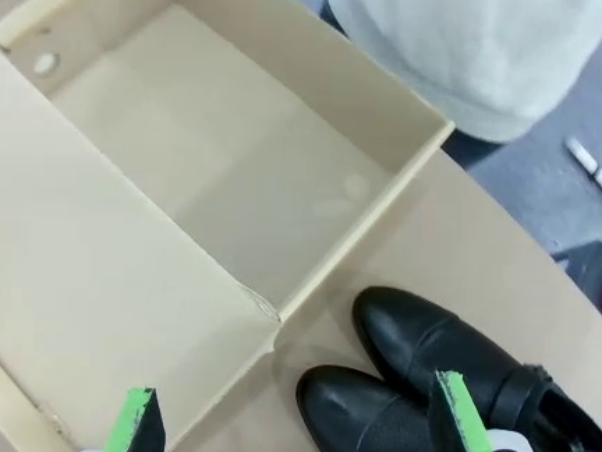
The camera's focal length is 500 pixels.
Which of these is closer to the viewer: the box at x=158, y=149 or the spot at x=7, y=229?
spot at x=7, y=229
